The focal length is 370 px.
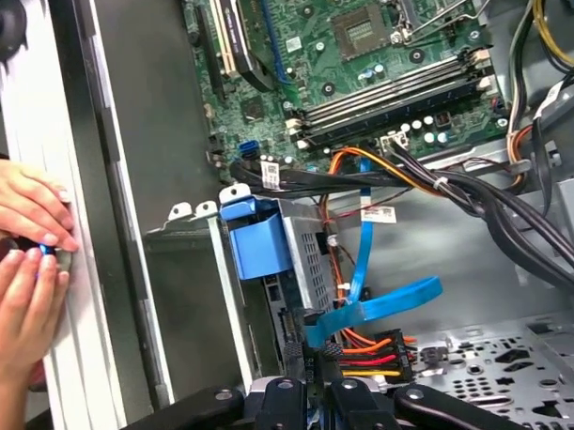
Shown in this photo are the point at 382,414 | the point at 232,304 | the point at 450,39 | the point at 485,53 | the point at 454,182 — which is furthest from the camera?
the point at 450,39

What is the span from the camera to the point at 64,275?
420 mm

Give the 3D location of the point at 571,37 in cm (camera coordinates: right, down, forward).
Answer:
(21.2, -13.3, 27.5)

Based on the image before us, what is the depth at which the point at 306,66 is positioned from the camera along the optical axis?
332 mm

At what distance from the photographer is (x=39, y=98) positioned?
1.523 ft

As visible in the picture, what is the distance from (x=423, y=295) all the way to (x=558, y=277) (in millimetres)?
61

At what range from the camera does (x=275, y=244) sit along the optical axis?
0.617ft

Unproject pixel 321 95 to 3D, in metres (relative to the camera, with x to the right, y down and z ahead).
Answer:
(0.030, -0.105, 0.326)

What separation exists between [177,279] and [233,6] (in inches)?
8.10

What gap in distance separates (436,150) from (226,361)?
23.2 centimetres

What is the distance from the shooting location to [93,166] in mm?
202

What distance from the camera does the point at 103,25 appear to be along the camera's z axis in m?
0.222

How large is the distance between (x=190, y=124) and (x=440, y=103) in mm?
206

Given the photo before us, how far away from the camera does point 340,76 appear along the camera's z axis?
321 millimetres

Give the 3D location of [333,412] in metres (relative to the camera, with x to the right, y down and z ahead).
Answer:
(0.014, 0.058, 0.109)

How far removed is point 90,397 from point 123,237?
12.99 inches

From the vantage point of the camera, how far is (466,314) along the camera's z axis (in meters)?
0.301

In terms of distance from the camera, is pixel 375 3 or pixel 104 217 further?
pixel 375 3

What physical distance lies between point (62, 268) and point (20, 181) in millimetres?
115

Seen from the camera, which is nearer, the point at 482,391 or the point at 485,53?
the point at 482,391

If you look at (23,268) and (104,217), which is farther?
(23,268)

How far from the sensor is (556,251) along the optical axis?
7.23 inches

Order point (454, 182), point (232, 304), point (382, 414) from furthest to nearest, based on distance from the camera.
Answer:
point (454, 182) > point (232, 304) > point (382, 414)
